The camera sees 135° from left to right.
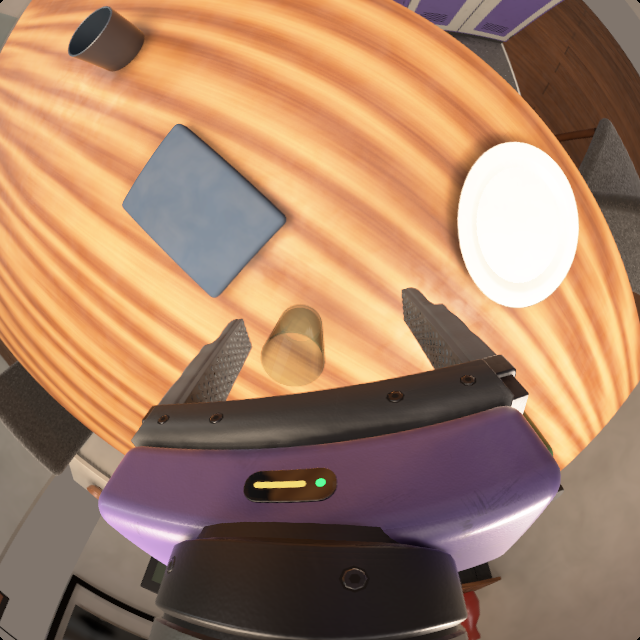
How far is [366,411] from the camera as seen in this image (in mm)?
64

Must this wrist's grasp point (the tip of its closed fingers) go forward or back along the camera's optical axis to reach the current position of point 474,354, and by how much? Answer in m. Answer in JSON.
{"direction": "back", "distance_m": 0.096}

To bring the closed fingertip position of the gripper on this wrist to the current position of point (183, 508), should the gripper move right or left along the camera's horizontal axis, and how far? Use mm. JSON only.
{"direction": "left", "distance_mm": 31}

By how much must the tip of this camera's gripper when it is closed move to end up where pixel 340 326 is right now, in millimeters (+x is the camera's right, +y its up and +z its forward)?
(25, -9, 182)

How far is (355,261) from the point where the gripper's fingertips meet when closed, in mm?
169

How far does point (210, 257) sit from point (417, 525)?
0.330 m

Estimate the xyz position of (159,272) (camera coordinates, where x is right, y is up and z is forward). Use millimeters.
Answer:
(-233, 69, 343)

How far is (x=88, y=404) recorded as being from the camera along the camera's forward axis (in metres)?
0.471

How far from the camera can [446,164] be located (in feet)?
0.908

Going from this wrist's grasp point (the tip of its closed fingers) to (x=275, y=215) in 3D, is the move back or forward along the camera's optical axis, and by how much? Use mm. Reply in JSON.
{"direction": "forward", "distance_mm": 101}

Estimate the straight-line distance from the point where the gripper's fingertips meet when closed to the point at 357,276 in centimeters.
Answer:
17.0

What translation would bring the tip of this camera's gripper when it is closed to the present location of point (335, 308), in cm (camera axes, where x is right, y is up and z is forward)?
(1.8, 1.5, 17.2)

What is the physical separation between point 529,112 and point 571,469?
2.871 m

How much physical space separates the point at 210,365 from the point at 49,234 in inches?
20.74

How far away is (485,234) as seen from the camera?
0.304 meters

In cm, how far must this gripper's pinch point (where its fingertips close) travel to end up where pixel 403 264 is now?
19.2

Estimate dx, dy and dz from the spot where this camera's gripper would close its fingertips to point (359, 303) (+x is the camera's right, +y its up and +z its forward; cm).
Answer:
(5.0, 2.1, 16.8)

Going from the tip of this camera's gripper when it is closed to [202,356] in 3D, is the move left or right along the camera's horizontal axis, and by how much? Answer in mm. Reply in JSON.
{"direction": "left", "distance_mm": 66}

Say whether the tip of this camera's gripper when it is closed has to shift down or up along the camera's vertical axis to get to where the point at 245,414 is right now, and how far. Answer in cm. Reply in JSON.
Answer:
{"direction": "down", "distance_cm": 2.7}

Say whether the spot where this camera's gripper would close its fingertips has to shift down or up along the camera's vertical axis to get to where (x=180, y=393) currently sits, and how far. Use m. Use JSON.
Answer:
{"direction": "down", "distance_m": 0.033}
